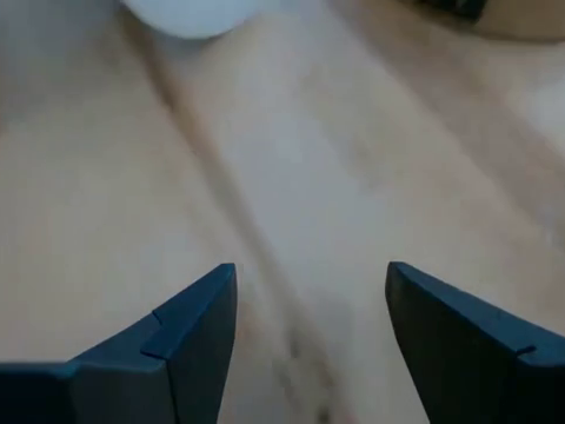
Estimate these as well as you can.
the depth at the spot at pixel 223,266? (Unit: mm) Depth: 102 millimetres.
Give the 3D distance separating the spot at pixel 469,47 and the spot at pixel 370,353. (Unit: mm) Roughly 138 millimetres.
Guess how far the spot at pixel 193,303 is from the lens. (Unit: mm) 78 millimetres from the camera.
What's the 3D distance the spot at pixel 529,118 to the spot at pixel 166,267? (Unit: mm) It comes to 151 millimetres.
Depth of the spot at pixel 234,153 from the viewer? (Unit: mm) I'd estimate 151 millimetres.
